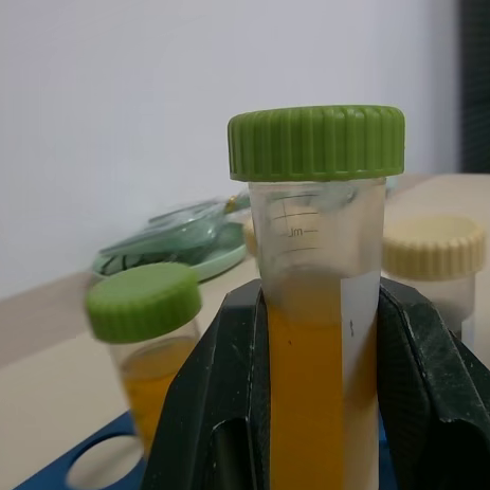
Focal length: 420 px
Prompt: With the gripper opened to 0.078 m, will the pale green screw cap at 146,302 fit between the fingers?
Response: Yes.

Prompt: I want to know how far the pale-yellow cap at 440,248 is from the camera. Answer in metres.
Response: About 0.128 m from the camera.

